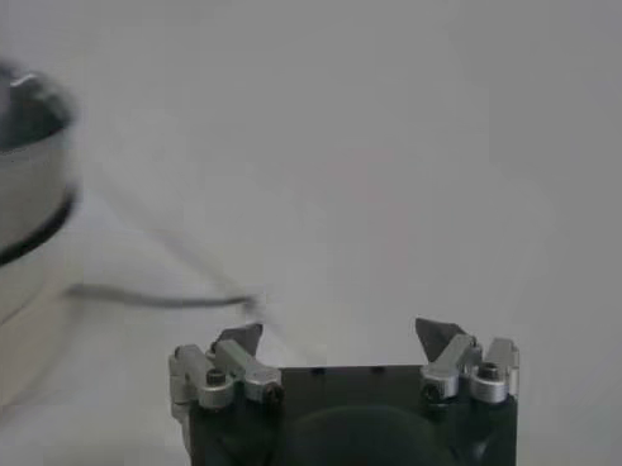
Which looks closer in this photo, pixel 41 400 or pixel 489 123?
pixel 489 123

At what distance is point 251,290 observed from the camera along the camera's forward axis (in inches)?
20.92

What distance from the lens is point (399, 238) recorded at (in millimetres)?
387

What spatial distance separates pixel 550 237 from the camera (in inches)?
12.30

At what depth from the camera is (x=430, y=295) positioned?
38.4 centimetres

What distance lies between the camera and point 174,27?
477mm

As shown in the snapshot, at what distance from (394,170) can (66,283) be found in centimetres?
39.5

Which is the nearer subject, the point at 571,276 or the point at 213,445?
the point at 213,445

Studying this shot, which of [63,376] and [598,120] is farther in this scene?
[63,376]

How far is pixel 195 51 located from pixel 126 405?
0.370m

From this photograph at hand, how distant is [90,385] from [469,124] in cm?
40.1

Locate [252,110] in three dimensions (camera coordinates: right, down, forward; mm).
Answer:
(-61, -129, 446)

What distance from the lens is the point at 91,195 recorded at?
26.81 inches

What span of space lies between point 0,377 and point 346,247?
1.082ft

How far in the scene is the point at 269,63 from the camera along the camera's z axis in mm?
418

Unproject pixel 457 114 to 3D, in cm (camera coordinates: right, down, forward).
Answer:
(11.7, -9.4, 32.7)

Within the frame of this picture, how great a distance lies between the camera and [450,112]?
0.330m
